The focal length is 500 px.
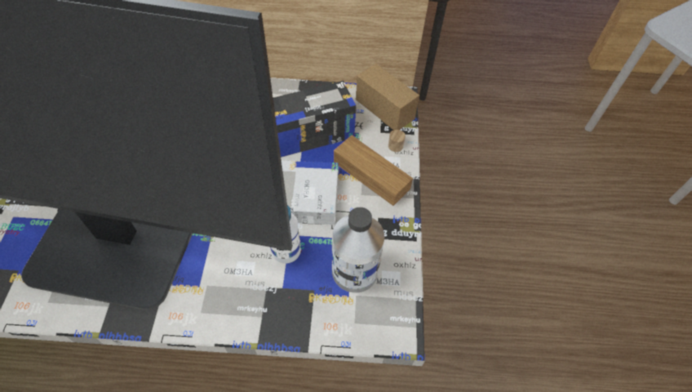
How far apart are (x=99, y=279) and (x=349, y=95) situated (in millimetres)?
482

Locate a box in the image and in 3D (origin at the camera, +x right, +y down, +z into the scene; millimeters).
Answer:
[386,97], at (71, -172, 870)

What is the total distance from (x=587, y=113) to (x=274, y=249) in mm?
1614

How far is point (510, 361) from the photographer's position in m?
1.375

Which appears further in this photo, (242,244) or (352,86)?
(352,86)

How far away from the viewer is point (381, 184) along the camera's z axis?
80.3 centimetres

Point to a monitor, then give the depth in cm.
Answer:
(137, 139), 50.3 cm

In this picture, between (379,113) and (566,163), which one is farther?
(566,163)

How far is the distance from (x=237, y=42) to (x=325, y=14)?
0.685 m

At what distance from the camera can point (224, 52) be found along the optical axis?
15.12 inches

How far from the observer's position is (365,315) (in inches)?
28.11

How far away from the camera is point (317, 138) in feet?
2.825

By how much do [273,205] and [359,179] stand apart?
11.87 inches

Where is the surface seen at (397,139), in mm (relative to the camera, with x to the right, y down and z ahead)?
(89, -99, 863)

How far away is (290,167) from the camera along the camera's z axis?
81.1 cm

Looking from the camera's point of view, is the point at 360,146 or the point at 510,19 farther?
the point at 510,19

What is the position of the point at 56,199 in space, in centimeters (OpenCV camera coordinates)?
(-38.0, 0.5, 65.1)

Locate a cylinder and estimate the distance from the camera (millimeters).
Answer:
(396, 140), 860 millimeters

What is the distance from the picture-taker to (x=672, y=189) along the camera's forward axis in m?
1.716

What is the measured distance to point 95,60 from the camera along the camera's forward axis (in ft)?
1.371
